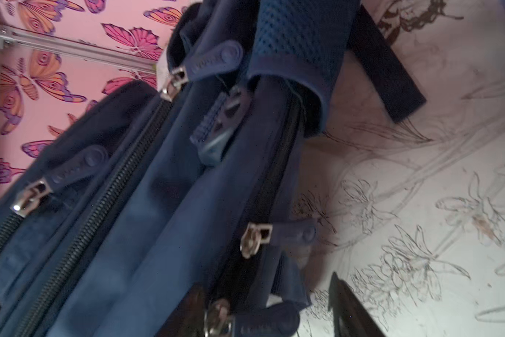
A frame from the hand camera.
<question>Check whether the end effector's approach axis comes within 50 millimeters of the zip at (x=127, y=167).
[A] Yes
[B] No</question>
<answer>[B] No</answer>
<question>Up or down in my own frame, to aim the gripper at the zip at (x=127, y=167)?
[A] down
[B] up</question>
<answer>[B] up</answer>
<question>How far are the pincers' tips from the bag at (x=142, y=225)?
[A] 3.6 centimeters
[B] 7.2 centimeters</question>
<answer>[B] 7.2 centimeters</answer>
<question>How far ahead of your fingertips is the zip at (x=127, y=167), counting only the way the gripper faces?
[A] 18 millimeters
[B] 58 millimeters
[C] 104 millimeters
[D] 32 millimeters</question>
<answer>[B] 58 millimeters</answer>
